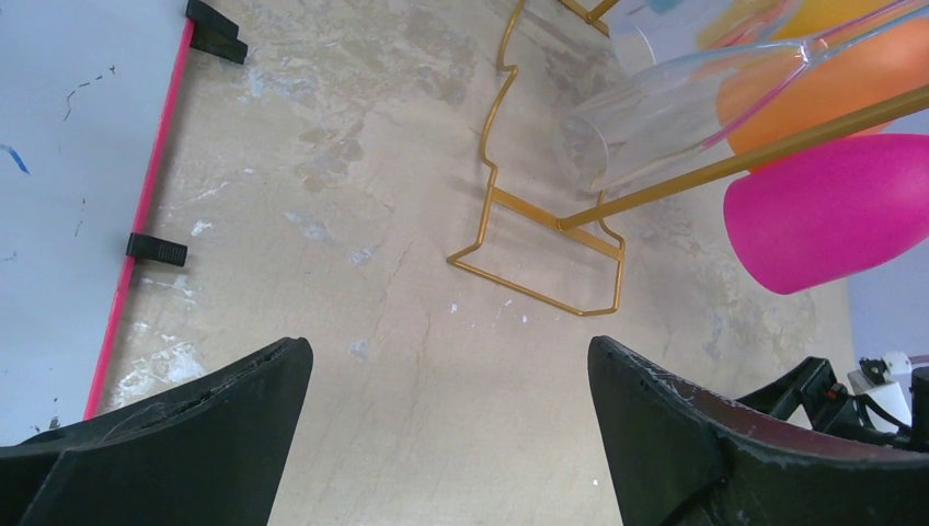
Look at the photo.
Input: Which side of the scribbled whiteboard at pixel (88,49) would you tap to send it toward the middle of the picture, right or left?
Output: left
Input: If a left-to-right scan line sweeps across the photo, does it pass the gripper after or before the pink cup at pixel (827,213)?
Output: before
